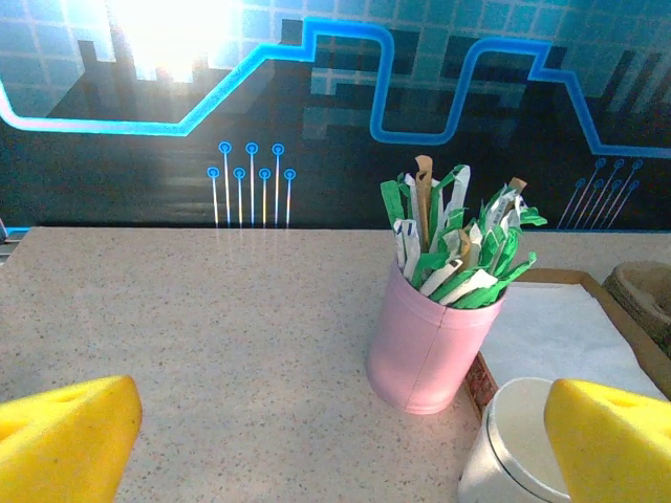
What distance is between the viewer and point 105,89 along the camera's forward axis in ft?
1.65

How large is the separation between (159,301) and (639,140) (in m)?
0.78

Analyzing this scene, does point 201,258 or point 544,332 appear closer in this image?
point 544,332

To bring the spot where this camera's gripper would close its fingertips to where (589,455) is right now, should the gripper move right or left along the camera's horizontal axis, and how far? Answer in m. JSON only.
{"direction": "right", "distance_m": 0.048}

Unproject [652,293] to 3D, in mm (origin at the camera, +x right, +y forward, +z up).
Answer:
(431, 548, -58)

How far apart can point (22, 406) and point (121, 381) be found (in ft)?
0.06

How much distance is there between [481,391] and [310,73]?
16.94 inches

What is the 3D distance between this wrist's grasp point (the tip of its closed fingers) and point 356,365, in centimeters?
37.6

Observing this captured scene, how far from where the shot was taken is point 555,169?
0.68 metres

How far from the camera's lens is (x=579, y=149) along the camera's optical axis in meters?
0.66

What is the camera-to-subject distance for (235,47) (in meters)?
0.50

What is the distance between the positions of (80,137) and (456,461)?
0.59m

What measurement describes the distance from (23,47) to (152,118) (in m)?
0.15

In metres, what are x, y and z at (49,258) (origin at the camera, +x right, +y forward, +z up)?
(-0.378, 0.534, -0.010)

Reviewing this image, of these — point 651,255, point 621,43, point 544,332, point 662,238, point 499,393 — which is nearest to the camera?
point 499,393

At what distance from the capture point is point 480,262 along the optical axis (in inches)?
11.61

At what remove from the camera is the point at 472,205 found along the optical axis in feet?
2.29

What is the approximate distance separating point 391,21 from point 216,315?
0.42m

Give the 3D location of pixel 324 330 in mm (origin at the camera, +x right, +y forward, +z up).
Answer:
(-13, 491, -96)

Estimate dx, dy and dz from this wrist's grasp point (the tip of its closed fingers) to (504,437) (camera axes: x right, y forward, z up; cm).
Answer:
(12.2, 20.1, -10.1)

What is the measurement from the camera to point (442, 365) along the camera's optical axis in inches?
14.42

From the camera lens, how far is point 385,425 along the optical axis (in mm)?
403

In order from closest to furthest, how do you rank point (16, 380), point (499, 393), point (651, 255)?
point (499, 393) < point (16, 380) < point (651, 255)

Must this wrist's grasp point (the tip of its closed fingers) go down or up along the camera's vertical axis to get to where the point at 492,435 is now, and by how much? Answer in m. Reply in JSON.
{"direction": "down", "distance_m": 0.092}

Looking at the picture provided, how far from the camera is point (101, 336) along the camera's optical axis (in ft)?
1.47

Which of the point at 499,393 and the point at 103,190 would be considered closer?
the point at 499,393
